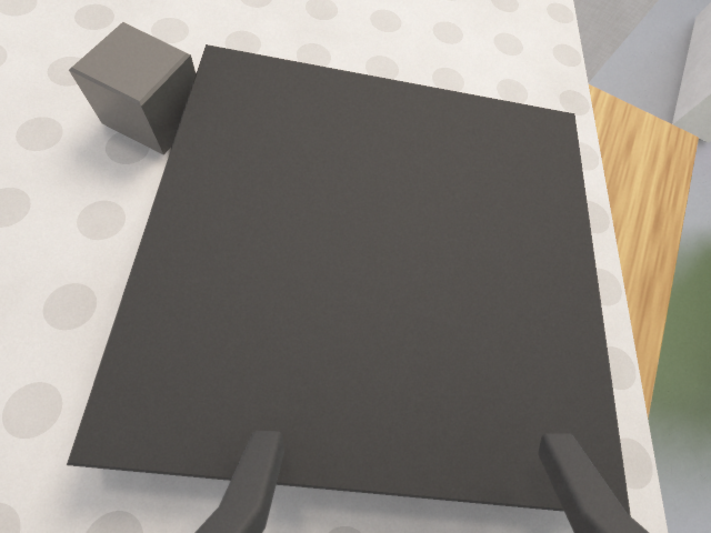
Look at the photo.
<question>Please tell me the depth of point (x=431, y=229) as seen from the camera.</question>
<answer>16.8 centimetres</answer>
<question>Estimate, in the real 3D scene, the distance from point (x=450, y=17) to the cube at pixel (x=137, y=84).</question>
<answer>18.9 centimetres</answer>
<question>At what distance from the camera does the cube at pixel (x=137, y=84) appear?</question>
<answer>16.3 centimetres</answer>
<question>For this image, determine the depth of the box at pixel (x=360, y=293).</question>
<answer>15.3 centimetres</answer>
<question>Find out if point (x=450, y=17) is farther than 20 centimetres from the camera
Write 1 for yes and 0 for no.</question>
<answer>1</answer>
